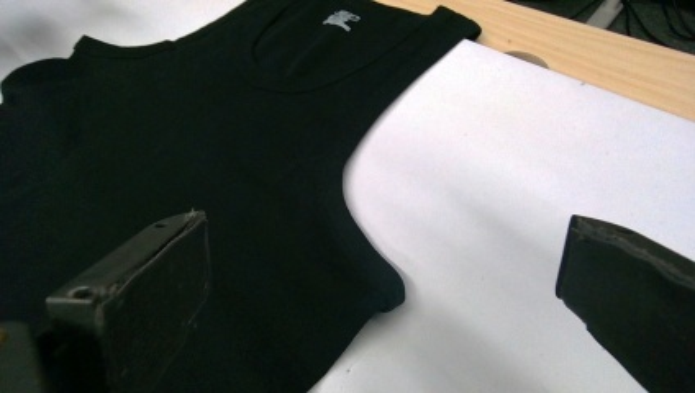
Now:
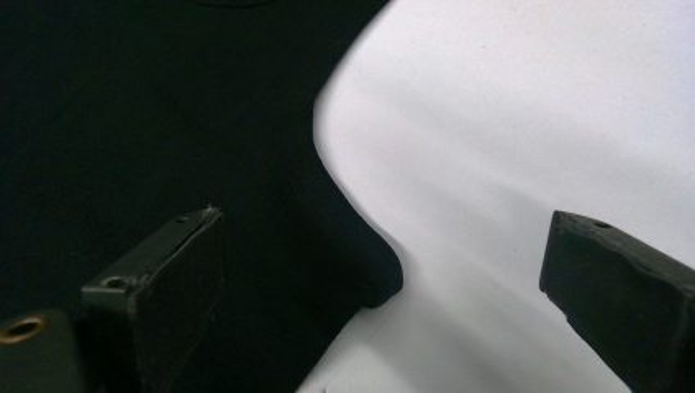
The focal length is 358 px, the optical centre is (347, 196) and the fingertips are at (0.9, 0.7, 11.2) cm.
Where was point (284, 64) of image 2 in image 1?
[321, 138]
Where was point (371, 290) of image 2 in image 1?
[382, 299]
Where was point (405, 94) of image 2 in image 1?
[409, 165]
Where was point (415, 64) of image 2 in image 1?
[416, 144]
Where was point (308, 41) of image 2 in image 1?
[339, 123]
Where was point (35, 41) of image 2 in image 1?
[130, 109]
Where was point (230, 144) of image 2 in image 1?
[281, 195]
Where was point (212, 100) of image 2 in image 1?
[267, 162]
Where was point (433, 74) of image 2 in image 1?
[429, 152]
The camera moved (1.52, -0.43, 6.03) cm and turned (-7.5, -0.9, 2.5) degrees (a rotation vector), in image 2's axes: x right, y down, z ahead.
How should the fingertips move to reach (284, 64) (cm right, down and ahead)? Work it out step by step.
In image 1: (321, 138)
Lens distortion: small
Corrected for the turn = (321, 138) rotated by (7.5, 0.9, -2.5) degrees = (322, 90)
Parallax in x = 322 - 284 = 38 px
Pixels from centre = 322 - 347 = -25 px
Depth = (focal length × move right - pixels from centre × move ahead) / parallax = (358 × 1.52 - (-25) × 6.03) / 38 = (544.16 - (-150.75)) / 38 = 694.91 / 38 = 18.3 cm
Right of the camera = (x - centre x) × depth / focal length = (284 - 347) × 18.3 / 358 = -3.2 cm
Down from the camera = (y - centre y) × depth / focal length = (64 - 196) × 18.3 / 358 = -6.7 cm
Offset = (right, down, depth) - fingertips = (-3.2, -6.7, 18.3) - (0.9, 0.7, 11.2) = (-4.1, -7.4, 7.1) cm
Would closing now pinch that exact spot? no
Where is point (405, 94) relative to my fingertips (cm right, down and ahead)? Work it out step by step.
In image 1: (409, 165)
Lens distortion: small
Corrected for the turn = (409, 165) rotated by (7.5, 0.9, -2.5) degrees = (414, 114)
Parallax in y = 114 - 94 = 20 px
Pixels from centre = 114 - 196 = -82 px
Depth = (focal length × move down - pixels from centre × move ahead) / parallax = (358 × (-0.43) - (-82) × 6.03) / 20 = (-153.94 - (-494.46)) / 20 = 340.52 / 20 = 17.0 cm
Right of the camera = (x - centre x) × depth / focal length = (405 - 347) × 17.0 / 358 = 2.8 cm
Down from the camera = (y - centre y) × depth / focal length = (94 - 196) × 17.0 / 358 = -4.8 cm
Offset = (right, down, depth) - fingertips = (2.8, -4.8, 17.0) - (0.9, 0.7, 11.2) = (1.9, -5.5, 5.8) cm
Would closing now pinch that exact spot? no
